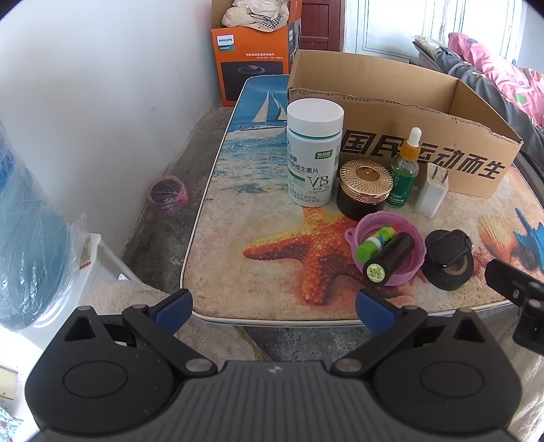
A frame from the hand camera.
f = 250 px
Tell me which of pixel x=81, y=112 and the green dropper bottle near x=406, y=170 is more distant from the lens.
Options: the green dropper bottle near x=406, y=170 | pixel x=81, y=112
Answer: pixel x=81, y=112
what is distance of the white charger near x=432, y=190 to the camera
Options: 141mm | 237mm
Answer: 237mm
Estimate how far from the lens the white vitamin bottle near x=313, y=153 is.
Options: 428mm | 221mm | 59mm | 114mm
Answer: 221mm
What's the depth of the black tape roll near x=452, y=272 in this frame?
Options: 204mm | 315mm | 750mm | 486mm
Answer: 204mm
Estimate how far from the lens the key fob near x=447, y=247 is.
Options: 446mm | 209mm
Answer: 209mm
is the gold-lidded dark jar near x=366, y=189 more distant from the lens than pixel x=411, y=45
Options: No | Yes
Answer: No
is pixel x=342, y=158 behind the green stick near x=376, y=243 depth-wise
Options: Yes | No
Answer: Yes
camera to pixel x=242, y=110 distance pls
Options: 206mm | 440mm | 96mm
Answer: 440mm
